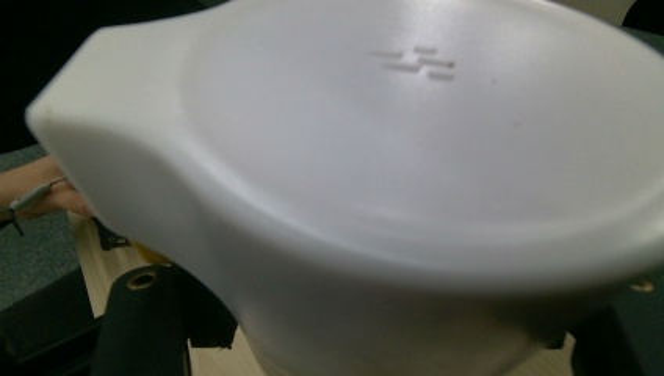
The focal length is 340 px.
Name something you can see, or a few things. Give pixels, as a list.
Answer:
- white lid (406, 141)

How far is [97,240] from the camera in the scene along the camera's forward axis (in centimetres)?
35.3
